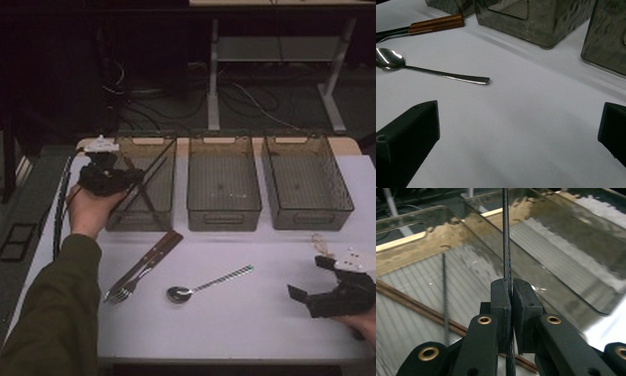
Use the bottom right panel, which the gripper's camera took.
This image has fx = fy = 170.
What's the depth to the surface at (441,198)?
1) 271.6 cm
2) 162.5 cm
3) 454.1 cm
2
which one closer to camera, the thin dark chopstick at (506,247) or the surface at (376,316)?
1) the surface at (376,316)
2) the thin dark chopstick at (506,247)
2
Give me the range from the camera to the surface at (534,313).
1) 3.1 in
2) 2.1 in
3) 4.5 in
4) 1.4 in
1
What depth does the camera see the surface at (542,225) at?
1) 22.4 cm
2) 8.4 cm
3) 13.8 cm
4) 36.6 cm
4
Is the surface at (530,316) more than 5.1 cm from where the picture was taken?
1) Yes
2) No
1
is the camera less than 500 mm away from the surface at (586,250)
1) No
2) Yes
2
